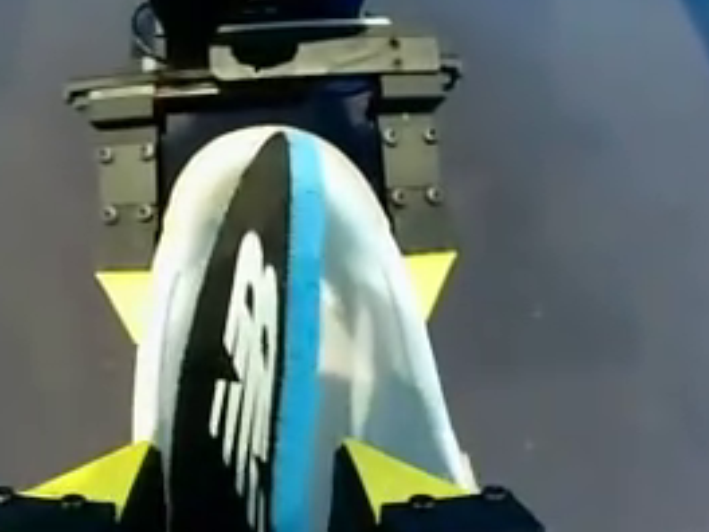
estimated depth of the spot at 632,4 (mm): 317
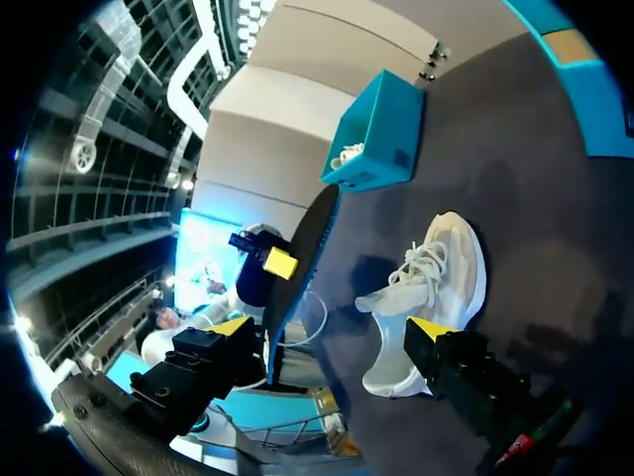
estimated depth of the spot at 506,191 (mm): 219
